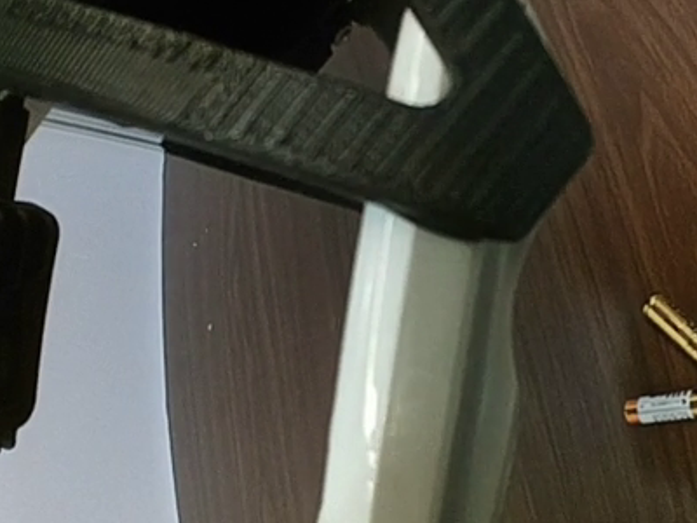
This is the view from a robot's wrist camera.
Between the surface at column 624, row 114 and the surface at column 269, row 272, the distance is 31.3 cm.
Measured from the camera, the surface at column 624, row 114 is 22.1 cm away.
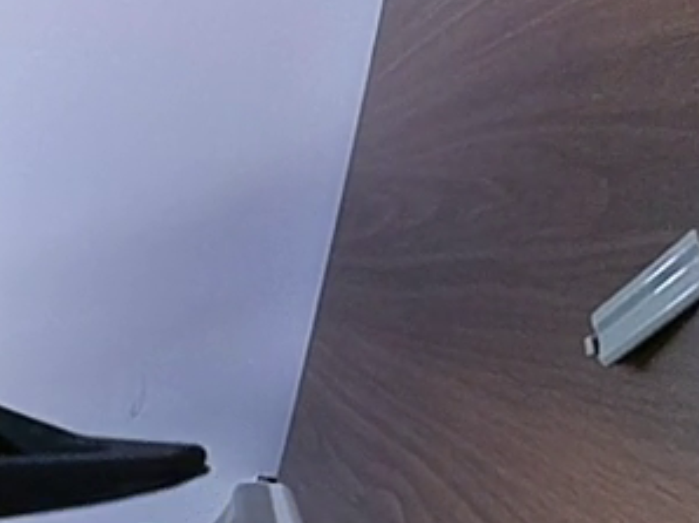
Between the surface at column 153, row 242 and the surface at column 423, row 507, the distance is 43.1 cm.
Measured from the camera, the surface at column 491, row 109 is 44.8 cm away.
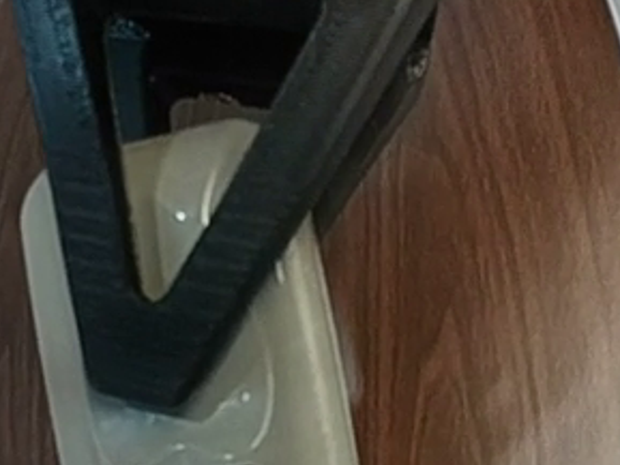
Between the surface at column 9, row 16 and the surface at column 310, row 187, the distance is 36.0 cm.
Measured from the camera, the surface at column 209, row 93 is 13.9 cm away.
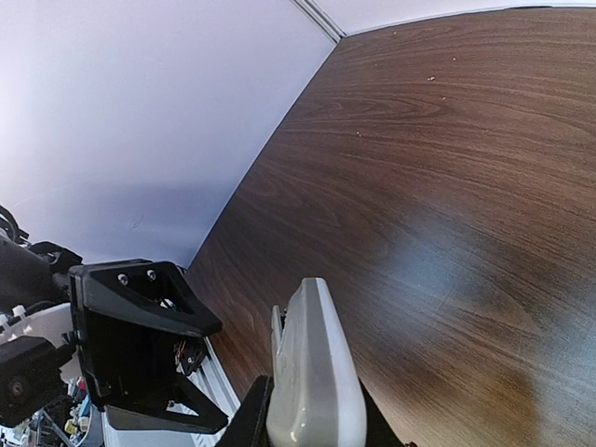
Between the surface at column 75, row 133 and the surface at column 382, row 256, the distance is 62.4 cm.
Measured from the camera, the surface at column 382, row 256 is 33.1 cm away.
